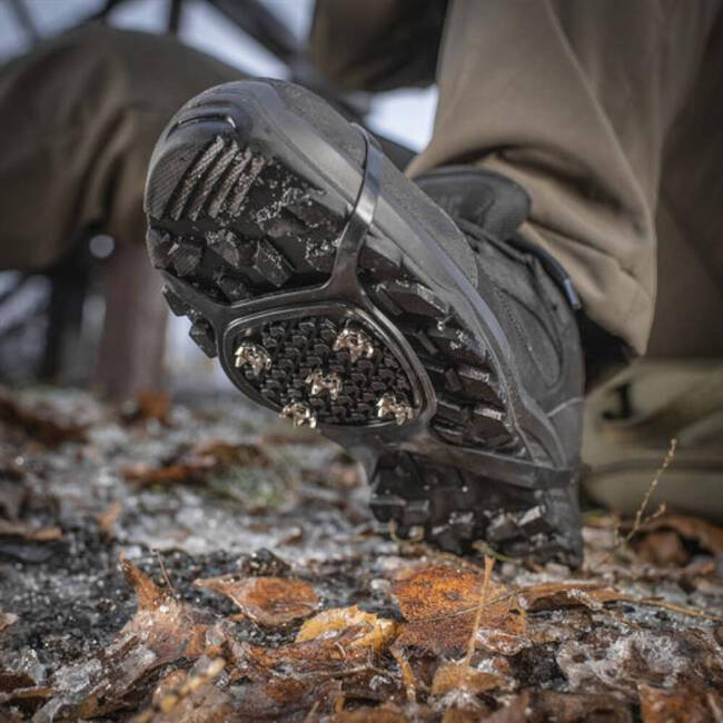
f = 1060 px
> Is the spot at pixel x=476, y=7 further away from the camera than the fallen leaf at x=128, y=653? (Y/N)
Y
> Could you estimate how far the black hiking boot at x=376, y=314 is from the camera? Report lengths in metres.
Its depth is about 0.401 metres.
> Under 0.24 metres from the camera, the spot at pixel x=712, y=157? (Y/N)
N
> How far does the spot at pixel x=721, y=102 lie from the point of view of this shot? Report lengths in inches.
22.5 inches or so.
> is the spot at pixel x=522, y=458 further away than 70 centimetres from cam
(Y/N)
N
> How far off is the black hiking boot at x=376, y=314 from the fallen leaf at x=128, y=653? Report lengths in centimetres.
It's about 15.3 centimetres.
